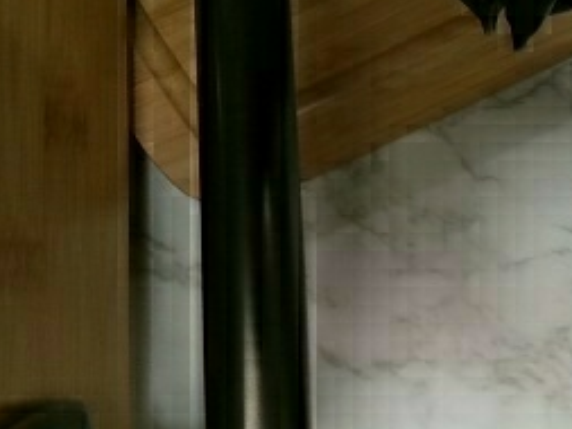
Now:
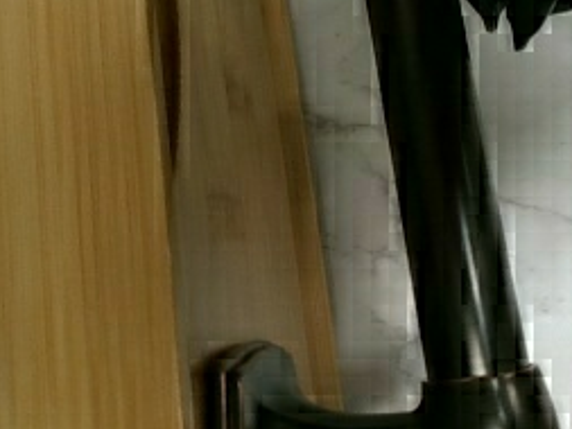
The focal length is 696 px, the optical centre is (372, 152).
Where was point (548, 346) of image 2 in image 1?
out of view
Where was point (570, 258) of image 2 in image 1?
out of view
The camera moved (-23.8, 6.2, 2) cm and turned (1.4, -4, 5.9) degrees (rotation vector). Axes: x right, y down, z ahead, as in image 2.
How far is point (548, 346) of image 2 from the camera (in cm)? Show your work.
Match in image 1: out of view, so can't triangulate
Depth by eye ≈ 22.4 cm
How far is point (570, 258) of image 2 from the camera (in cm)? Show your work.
Match in image 1: out of view, so can't triangulate
Depth by eye ≈ 22.8 cm
